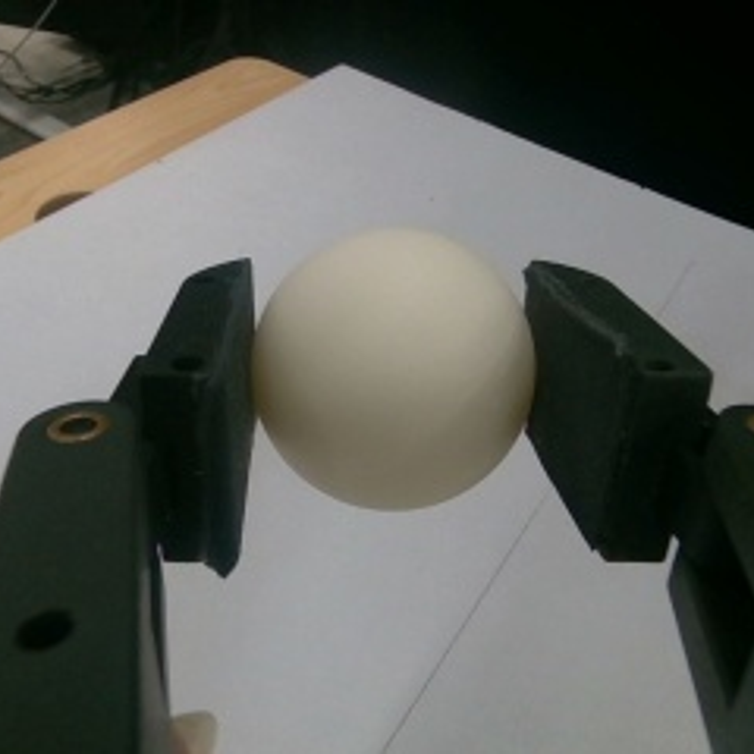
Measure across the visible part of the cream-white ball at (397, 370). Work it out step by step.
Actual span ≈ 4.2 cm
Edge pixels: (256, 370), (532, 370)
Span in the image = 532 - 256 = 276 px
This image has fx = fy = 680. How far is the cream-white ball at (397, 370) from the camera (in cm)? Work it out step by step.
Distance = focal length * actual span / span in the image = 680 * 4.2 / 276 = 10.3 cm
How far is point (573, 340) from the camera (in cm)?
9.5
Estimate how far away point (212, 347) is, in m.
0.086
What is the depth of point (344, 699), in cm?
21.9
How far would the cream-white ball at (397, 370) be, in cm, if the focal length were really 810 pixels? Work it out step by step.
Distance = focal length * actual span / span in the image = 810 * 4.2 / 276 = 12.3 cm
